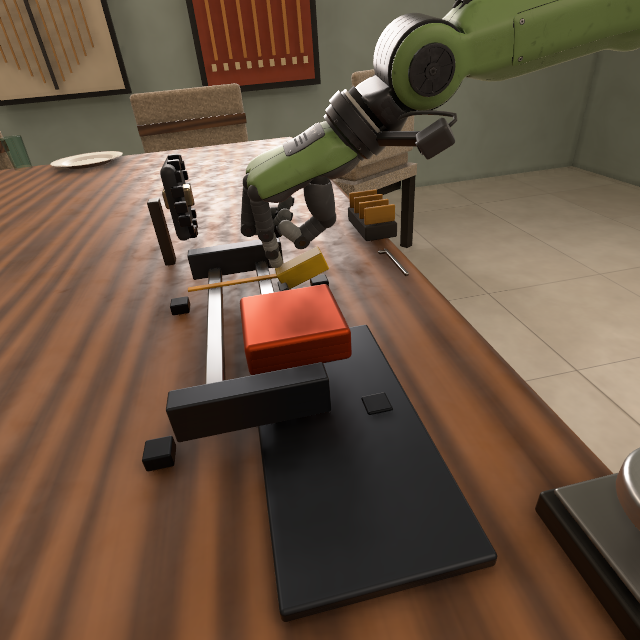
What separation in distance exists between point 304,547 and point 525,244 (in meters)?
2.58

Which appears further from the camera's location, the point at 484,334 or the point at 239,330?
the point at 484,334

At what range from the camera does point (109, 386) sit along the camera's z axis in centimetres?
42.3

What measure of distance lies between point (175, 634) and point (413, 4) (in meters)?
3.61

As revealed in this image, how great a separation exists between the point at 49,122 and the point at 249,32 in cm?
145.0

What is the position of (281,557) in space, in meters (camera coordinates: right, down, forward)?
(-0.023, 0.143, 0.255)

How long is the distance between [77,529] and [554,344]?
1757mm

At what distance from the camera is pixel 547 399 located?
4.679 feet

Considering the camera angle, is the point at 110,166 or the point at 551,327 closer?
the point at 110,166

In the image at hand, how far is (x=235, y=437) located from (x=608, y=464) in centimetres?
126.3

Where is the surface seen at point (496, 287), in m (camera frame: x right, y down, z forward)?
(0.864, -0.159, 2.077)

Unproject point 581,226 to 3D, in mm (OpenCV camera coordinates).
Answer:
(1620, -579, 2630)

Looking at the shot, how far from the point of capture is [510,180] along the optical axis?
3.55 m

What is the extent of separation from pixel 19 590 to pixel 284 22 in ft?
10.40

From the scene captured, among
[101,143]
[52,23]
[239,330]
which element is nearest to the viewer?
[239,330]

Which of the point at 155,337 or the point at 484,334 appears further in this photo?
the point at 484,334

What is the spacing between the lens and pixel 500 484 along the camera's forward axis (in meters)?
0.30

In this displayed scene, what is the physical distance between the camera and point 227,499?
12.02 inches

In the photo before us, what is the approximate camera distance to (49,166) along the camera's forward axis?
142.6 centimetres

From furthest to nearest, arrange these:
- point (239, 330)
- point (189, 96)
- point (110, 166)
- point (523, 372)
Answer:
point (189, 96) → point (523, 372) → point (110, 166) → point (239, 330)

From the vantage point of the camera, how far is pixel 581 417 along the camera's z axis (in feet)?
4.43

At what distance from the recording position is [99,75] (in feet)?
8.73

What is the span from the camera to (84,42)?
2562 mm
